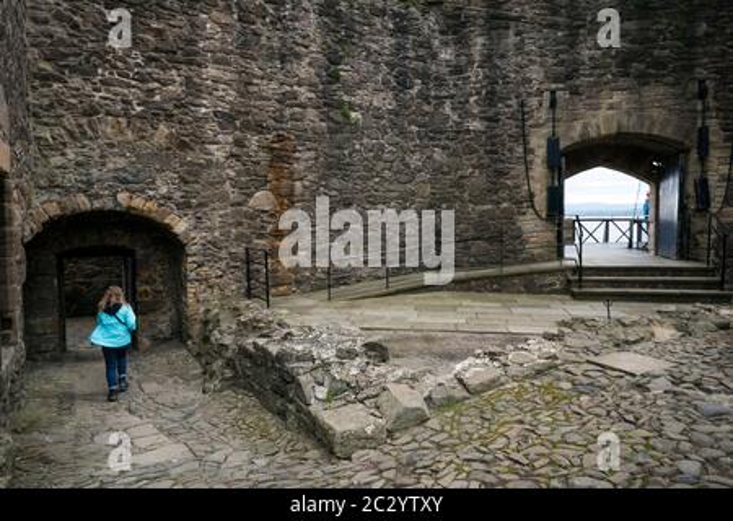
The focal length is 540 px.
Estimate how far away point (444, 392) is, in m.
4.84
